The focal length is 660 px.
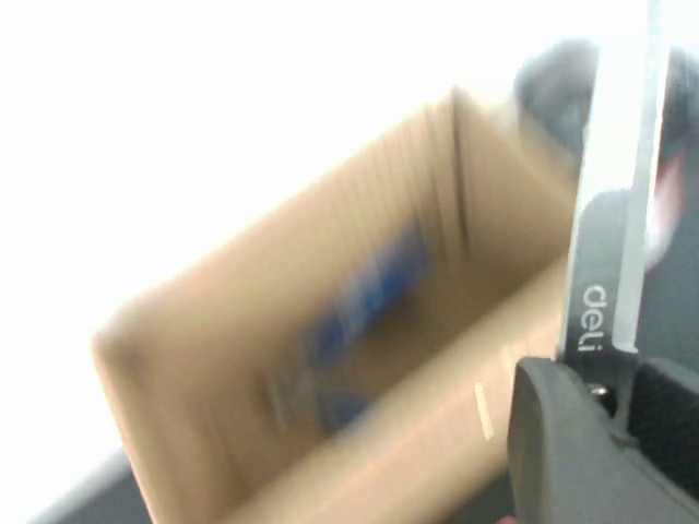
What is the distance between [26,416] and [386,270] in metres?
0.22

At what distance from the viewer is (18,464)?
1.237 feet

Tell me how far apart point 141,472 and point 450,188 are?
213 millimetres

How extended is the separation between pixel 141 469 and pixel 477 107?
0.709 ft

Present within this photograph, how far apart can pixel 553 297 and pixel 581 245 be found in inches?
7.50

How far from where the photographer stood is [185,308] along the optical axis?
31.5 centimetres

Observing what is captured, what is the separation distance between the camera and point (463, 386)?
279 millimetres

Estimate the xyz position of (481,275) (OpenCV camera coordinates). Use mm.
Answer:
(82, -1, 404)

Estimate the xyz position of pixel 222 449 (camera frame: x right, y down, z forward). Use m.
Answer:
(-0.071, 0.099, 0.381)

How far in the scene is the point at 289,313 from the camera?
367 millimetres

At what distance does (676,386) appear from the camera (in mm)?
100

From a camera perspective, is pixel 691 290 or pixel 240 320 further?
pixel 691 290

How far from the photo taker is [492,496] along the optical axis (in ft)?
1.16

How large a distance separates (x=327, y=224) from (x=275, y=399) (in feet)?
0.40

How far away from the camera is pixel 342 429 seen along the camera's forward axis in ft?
1.24

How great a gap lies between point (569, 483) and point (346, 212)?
0.27m

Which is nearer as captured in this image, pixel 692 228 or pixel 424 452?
pixel 424 452

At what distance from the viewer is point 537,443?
82 mm

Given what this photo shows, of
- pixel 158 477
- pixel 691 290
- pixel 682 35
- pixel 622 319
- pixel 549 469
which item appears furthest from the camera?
pixel 682 35

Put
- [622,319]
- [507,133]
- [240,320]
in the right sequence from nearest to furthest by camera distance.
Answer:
[622,319], [507,133], [240,320]

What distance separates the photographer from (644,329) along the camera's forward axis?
377 millimetres

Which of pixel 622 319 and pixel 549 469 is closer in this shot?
pixel 549 469

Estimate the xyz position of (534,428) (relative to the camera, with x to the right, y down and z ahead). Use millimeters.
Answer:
(24, 20, 86)
